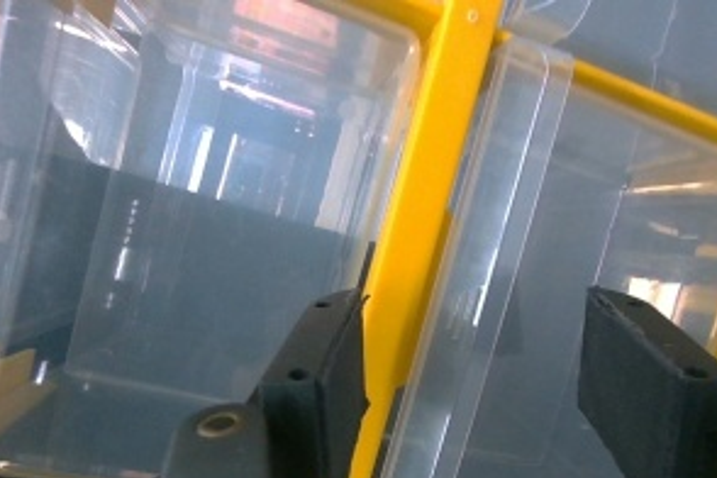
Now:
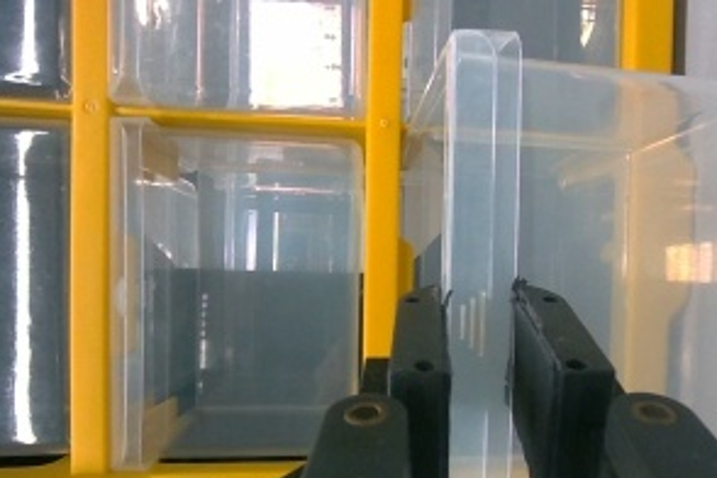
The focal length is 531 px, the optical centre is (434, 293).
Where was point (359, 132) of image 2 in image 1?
[427, 21]
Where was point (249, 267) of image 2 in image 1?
[192, 186]
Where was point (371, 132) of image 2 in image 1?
[449, 26]
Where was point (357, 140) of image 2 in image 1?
[418, 32]
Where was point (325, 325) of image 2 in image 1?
[292, 310]
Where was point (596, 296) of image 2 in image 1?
hidden
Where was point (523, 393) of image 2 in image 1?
on the gripper
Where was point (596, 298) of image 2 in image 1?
hidden
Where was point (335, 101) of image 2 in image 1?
out of view
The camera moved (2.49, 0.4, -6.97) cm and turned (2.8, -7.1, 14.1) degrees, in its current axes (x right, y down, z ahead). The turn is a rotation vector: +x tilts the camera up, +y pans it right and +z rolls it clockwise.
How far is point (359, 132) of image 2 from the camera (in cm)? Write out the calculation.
Same point in image 1: (427, 21)
Lens distortion: small
Corrected for the turn = (427, 21) rotated by (-2.8, 7.1, -14.1) degrees = (430, 55)
Disparity in y = 55 - 132 = -77 px
Pixels from centre = 55 - 293 = -238 px
Depth = (focal length × move down - pixels from centre × move ahead) / disparity = (531 × 0.4 - (-238) × (-6.97)) / (-77) = (212.4 - 1658.86) / (-77) = -1446.46 / (-77) = 18.8 cm
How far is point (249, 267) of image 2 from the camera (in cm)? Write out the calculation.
Same point in image 1: (192, 186)
Lens distortion: small
Corrected for the turn = (192, 186) rotated by (-2.8, 7.1, -14.1) degrees = (254, 268)
Disparity in x = 254 - 249 = 5 px, too small to triangulate
Depth ≈ 19.1 cm
